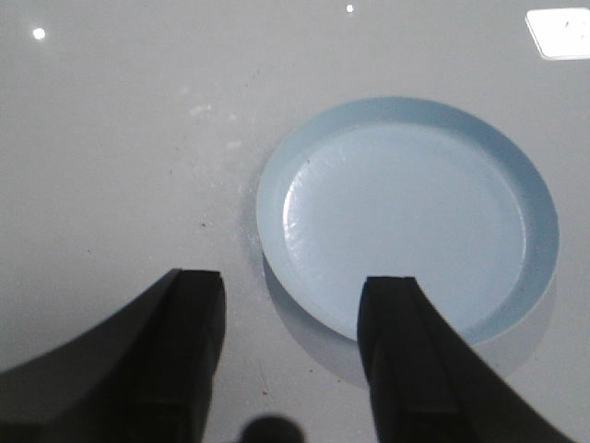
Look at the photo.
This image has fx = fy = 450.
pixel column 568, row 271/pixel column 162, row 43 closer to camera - pixel column 568, row 271
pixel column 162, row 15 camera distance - 16 inches
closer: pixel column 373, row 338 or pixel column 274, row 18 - pixel column 373, row 338
